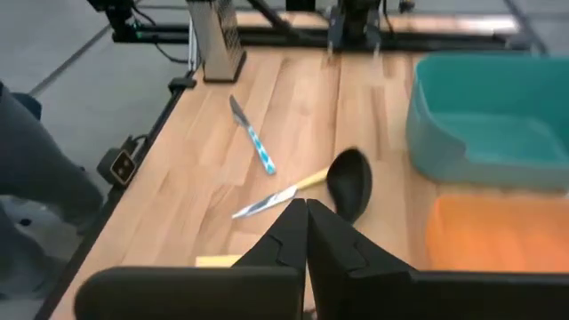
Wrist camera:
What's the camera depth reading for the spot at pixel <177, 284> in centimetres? 3.4
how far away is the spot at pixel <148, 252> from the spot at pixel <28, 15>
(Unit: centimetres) 386.9
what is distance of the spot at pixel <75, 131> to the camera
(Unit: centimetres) 183.0
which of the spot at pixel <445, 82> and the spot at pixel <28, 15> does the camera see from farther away spot at pixel <28, 15>
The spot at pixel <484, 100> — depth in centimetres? 49.7
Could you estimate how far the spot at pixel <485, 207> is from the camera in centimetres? 36.0
